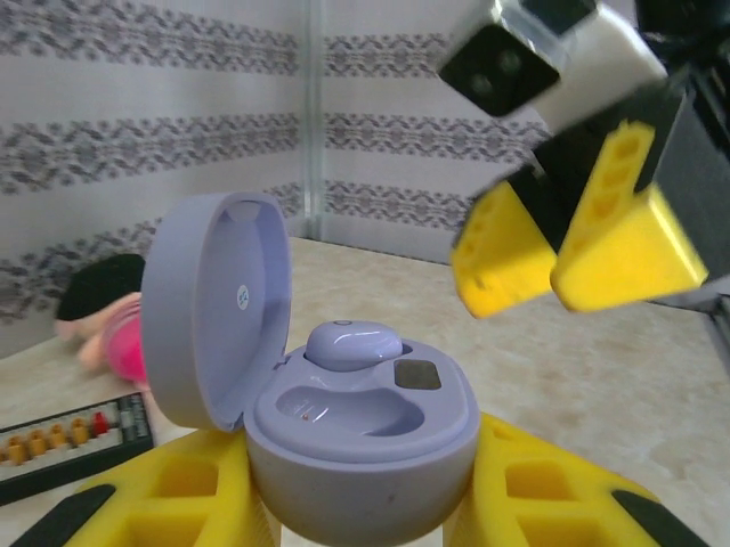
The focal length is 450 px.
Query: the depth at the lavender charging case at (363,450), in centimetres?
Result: About 6.0cm.
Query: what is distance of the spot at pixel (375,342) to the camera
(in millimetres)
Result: It's roughly 94mm from the lens.
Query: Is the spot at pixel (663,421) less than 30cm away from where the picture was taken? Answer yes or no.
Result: No.
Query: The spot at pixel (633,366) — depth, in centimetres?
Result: Approximately 49.5cm.
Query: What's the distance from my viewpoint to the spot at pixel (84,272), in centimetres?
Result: Depth: 48.4cm.
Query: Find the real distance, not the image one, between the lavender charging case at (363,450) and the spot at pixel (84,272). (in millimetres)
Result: That's roughly 518mm.
